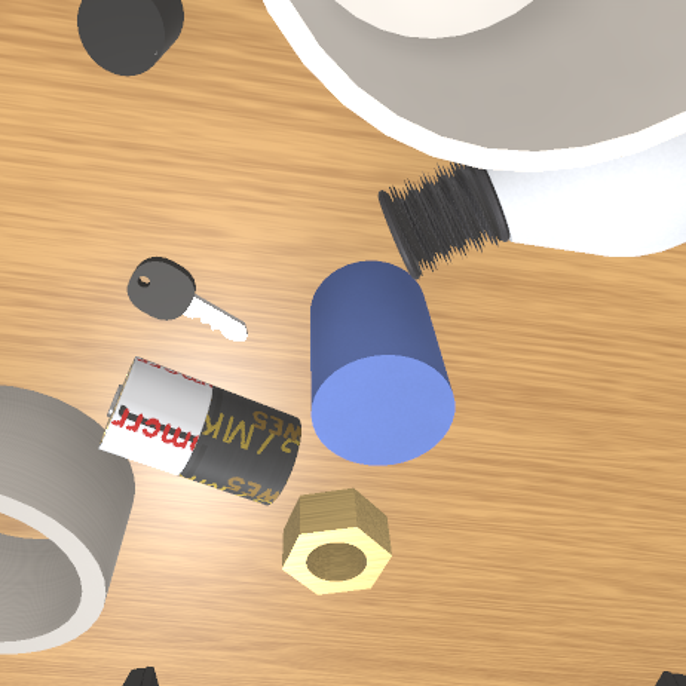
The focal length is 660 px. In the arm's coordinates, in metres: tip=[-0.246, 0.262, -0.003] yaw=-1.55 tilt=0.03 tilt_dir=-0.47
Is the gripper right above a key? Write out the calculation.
Key: at (177, 297)
Going straight down, the gripper lands at: (372, 426)
Offset right in the image ≈ -0.060 m
Offset up in the image ≈ 0.013 m
Image right, in the arm's axes = (cos(yaw), sin(yaw)) = (cos(-1.55), sin(-1.55)) = (0.021, -1.000)
Image up, in the arm's axes = (-sin(yaw), cos(yaw)) = (1.000, 0.021)
Move = offset right × image right + offset up × image up = -0.060 × (0.021, -1.000) + 0.013 × (1.000, 0.021) = (0.012, 0.060) m
New position = tip + move = (-0.246, 0.262) + (0.012, 0.060) = (-0.234, 0.322) m
Length of the move = √(0.012² + 0.060²) = 0.061 m
Lined up (within 0.02 m)? 0.061 ≥ 0.02, so no
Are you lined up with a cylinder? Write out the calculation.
Cylinder: at (376, 367)
Going straight down, the gripper lands at: (372, 426)
Offset right in the image ≈ -0.001 m
Offset up in the image ≈ 0.020 m
Image right, in the arm's axes = (cos(yaw), sin(yaw)) = (cos(-1.55), sin(-1.55)) = (0.021, -1.000)
Image up, in the arm's axes = (-sin(yaw), cos(yaw)) = (1.000, 0.021)
Move = offset right × image right + offset up × image up = -0.001 × (0.021, -1.000) + 0.020 × (1.000, 0.021) = (0.020, 0.001) m
New position = tip + move = (-0.246, 0.262) + (0.020, 0.001) = (-0.226, 0.263) m
Length of the move = √(0.020² + 0.001²) = 0.02002 m
Lined up (within 0.02 m)? 0.02002 ≥ 0.02, so no
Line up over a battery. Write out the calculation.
Battery: at (202, 432)
Going straight down, the gripper lands at: (372, 426)
Offset right in the image ≈ -0.051 m
Offset up in the image ≈ -0.022 m
Image right, in the arm's axes = (cos(yaw), sin(yaw)) = (cos(-1.55), sin(-1.55)) = (0.021, -1.000)
Image up, in the arm's axes = (-sin(yaw), cos(yaw)) = (1.000, 0.021)
Move = offset right × image right + offset up × image up = -0.051 × (0.021, -1.000) + (-0.022) × (1.000, 0.021) = (-0.023, 0.051) m
New position = tip + move = (-0.246, 0.262) + (-0.023, 0.051) = (-0.269, 0.313) m
Length of the move = √((-0.023)² + 0.051²) = 0.056 m
Lined up before the move (within 0.02 m)? 0.056 ≥ 0.02, so no
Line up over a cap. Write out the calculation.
Cap: at (128, 31)
Going straight down, the gripper lands at: (372, 426)
Offset right in the image ≈ -0.057 m
Offset up in the image ≈ 0.095 m
Image right, in the arm's axes = (cos(yaw), sin(yaw)) = (cos(-1.55), sin(-1.55)) = (0.021, -1.000)
Image up, in the arm's axes = (-sin(yaw), cos(yaw)) = (1.000, 0.021)
Move = offset right × image right + offset up × image up = -0.057 × (0.021, -1.000) + 0.095 × (1.000, 0.021) = (0.094, 0.059) m
New position = tip + move = (-0.246, 0.262) + (0.094, 0.059) = (-0.152, 0.321) m
Length of the move = √(0.094² + 0.059²) = 0.111 m
Lined up before the move (within 0.02 m)? 0.111 ≥ 0.02, so no
